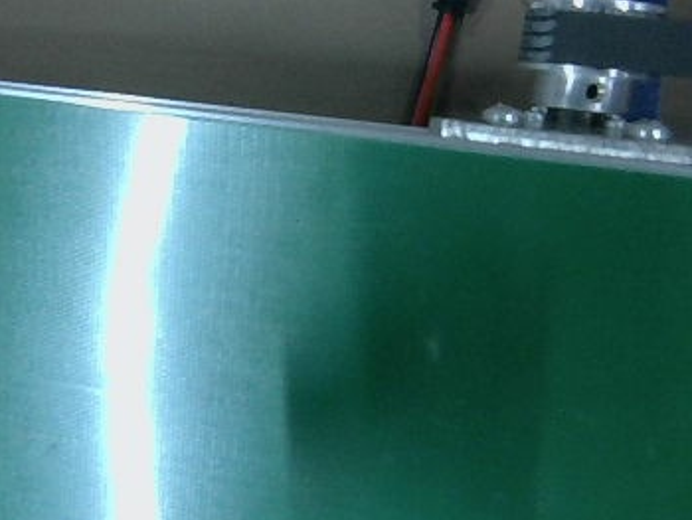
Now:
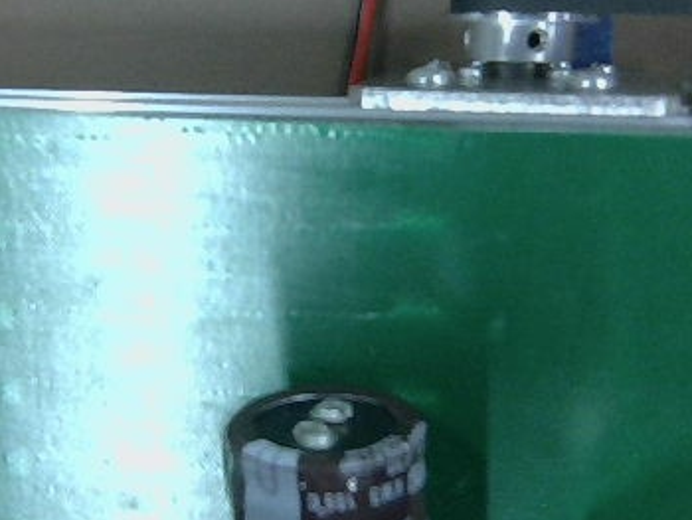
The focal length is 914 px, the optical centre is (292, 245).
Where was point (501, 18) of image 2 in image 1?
[566, 70]
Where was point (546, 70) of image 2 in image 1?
[603, 119]
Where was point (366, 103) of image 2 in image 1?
[445, 133]
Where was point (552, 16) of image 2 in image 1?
[613, 73]
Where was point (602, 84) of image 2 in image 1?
[657, 134]
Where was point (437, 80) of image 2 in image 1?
[509, 118]
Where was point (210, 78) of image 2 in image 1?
[284, 101]
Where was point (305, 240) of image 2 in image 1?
[379, 250]
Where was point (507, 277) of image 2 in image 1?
[559, 298]
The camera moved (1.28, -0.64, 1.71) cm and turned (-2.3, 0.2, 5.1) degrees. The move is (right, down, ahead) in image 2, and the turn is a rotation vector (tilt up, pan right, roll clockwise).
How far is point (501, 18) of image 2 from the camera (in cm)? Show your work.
In image 1: (566, 70)
Lens distortion: small
With the camera's turn undone = (566, 70) rotated by (2.3, -0.2, -5.1) degrees = (547, 8)
Parallax in x = 547 - 501 = 46 px
Pixels from centre = 547 - 292 = 255 px
Depth = (focal length · move right - pixels from centre · move ahead) / parallax = (914 · 1.28 - 255 · 1.71) / 46 = (1169.92 - 436.05) / 46 = 733.87 / 46 = 16.0 cm
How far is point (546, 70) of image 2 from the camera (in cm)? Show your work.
In image 1: (603, 119)
Lens distortion: small
With the camera's turn undone = (603, 119) rotated by (2.3, -0.2, -5.1) degrees = (587, 54)
Parallax in x = 587 - 546 = 41 px
Pixels from centre = 587 - 292 = 295 px
Depth = (focal length · move right - pixels from centre · move ahead) / parallax = (914 · 1.28 - 295 · 1.71) / 41 = (1169.92 - 504.45) / 41 = 665.47 / 41 = 16.2 cm
